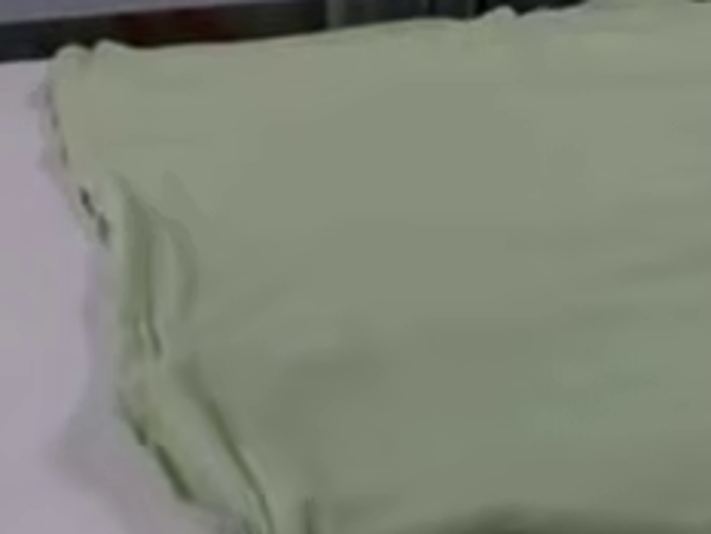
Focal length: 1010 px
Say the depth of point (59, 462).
around 25.0cm
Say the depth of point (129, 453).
around 25.4cm
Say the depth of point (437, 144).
around 41.1cm
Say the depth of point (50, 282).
around 32.1cm
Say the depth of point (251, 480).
around 23.8cm
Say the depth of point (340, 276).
around 32.1cm
